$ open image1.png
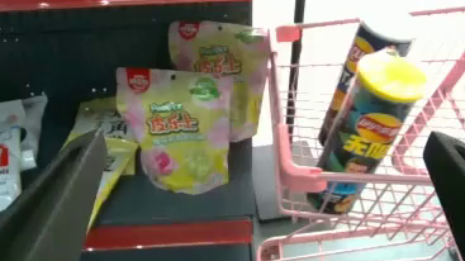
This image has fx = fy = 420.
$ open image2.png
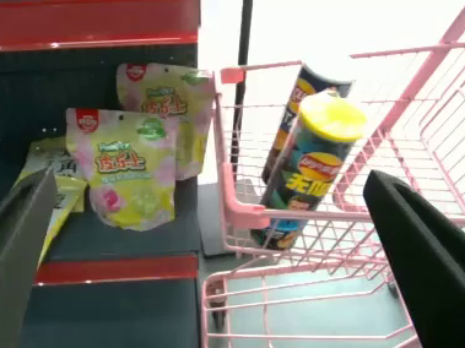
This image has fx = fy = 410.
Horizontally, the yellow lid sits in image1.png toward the right.
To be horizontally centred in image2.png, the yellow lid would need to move left.
